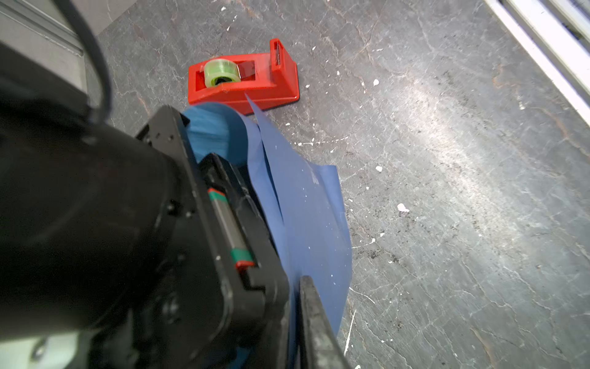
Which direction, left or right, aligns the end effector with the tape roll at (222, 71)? Left.
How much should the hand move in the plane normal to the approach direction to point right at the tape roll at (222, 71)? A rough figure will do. Left by 9 centimetres and up by 8 centimetres.
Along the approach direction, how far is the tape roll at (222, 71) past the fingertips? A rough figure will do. ~24 centimetres.
